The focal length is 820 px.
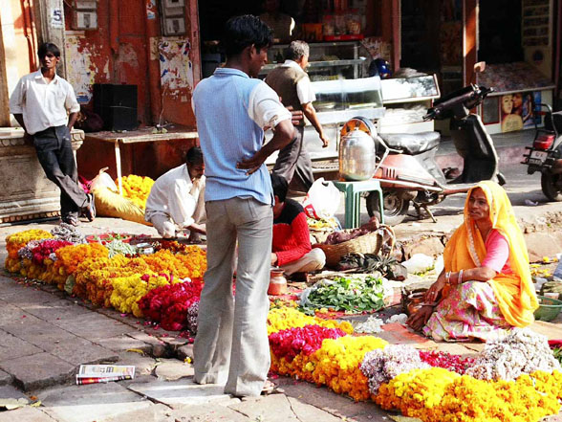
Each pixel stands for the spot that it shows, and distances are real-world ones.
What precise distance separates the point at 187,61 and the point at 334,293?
19.7 ft

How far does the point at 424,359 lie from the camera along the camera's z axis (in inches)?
195

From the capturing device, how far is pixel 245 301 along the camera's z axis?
4.51m

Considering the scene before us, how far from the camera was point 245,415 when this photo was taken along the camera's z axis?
4414mm

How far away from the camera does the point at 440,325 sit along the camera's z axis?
5.60 m

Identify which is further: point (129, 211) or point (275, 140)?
point (129, 211)

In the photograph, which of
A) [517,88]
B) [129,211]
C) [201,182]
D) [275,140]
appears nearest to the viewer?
[275,140]

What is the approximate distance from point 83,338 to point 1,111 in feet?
16.9

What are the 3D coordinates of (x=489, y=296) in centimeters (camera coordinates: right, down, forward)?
(140, 57, 550)

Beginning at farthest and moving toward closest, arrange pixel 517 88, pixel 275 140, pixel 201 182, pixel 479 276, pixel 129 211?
pixel 517 88, pixel 129 211, pixel 201 182, pixel 479 276, pixel 275 140

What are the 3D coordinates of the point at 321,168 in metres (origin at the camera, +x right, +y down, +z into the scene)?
(0.58, -0.60, 11.67)

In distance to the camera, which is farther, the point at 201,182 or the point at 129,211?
the point at 129,211

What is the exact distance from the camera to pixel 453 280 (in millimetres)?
5585

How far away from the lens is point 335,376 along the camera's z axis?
186 inches

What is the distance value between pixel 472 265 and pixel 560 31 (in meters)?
11.5

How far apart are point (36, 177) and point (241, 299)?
598 cm

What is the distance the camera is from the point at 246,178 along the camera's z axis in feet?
14.7

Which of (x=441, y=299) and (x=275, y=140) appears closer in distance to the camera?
(x=275, y=140)

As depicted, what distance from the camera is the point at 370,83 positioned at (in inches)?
462

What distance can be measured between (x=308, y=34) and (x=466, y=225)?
7.72 m

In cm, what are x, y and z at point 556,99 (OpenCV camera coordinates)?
(538, -216, 1606)

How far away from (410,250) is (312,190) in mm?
1276

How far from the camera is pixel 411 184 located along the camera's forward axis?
30.5 ft
